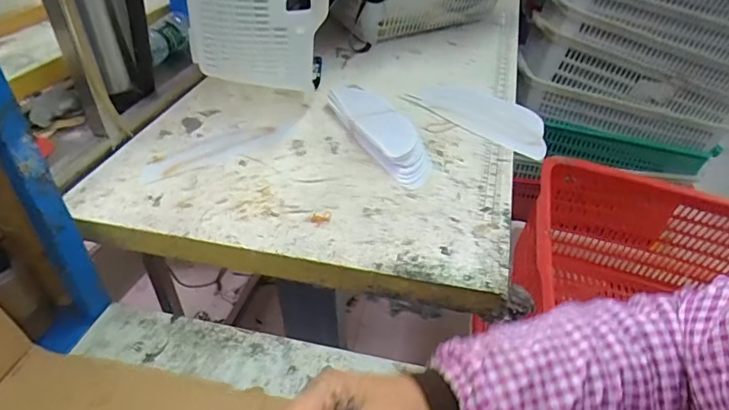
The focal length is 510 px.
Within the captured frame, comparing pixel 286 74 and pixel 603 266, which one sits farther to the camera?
pixel 603 266

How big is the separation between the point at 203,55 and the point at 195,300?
86.4 centimetres

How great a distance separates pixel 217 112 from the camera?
0.804 metres

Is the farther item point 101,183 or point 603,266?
point 603,266

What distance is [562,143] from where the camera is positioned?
1.427m

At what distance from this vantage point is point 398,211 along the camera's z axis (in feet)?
1.971

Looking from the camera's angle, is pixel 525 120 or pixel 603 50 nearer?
pixel 525 120

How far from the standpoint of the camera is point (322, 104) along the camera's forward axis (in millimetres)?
819

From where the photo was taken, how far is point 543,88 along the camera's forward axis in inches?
53.88

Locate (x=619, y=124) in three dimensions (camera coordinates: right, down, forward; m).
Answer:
(0.684, -0.216, 1.362)

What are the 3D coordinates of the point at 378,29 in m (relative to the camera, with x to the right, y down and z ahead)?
(0.030, -0.362, 1.049)

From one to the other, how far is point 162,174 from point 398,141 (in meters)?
0.315

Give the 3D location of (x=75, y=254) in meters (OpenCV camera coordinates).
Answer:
(-0.299, 0.051, 0.524)

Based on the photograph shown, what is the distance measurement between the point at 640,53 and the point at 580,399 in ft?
3.731

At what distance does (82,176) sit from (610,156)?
1.298m

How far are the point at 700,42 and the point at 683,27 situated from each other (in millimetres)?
52

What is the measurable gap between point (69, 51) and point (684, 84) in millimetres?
1278

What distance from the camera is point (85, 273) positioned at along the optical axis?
21.16 inches

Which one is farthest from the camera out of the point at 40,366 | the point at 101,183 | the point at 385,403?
the point at 101,183

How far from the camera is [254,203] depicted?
61.7cm

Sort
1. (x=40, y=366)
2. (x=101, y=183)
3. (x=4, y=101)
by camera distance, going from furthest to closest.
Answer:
(x=101, y=183) → (x=40, y=366) → (x=4, y=101)

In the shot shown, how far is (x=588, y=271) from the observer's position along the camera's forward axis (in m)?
1.102

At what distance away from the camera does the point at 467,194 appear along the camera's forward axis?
62.6cm
